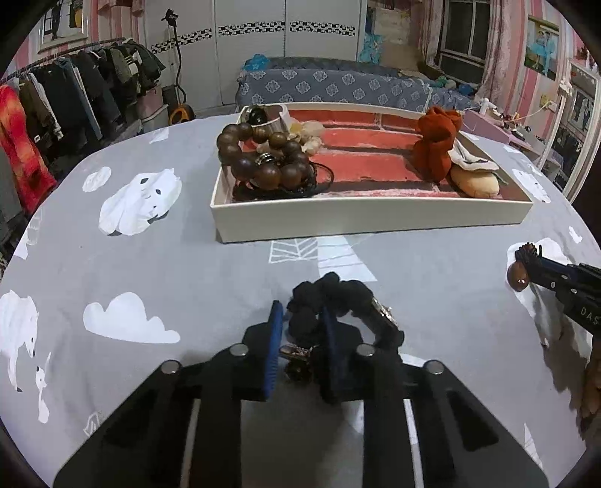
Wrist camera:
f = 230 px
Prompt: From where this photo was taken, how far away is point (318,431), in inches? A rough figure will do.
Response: 3 inches.

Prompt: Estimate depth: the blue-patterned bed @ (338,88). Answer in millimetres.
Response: 1161 millimetres.

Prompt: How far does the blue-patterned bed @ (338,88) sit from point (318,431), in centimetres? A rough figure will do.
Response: 152 centimetres.

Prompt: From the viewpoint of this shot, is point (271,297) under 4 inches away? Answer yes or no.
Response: No.

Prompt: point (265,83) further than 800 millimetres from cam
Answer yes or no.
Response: Yes.

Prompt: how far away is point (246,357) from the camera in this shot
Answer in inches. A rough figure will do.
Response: 3 inches.

